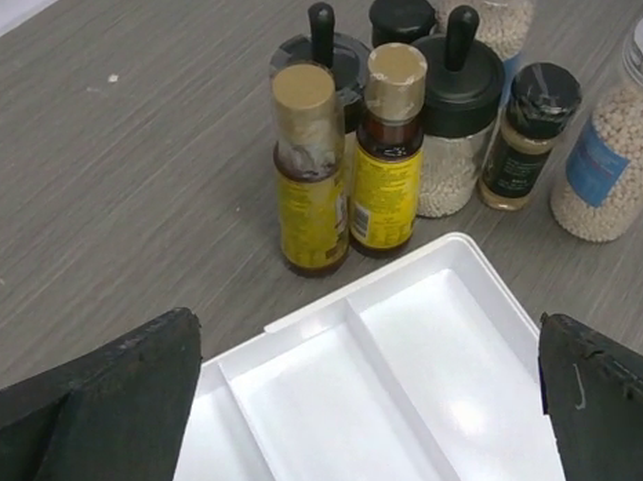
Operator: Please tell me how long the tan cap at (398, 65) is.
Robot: 3.7 centimetres
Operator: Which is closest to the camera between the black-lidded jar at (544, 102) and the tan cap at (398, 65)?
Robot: the tan cap
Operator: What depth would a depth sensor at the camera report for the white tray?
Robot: 32.9 centimetres
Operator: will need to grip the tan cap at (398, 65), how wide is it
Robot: 2.6 centimetres
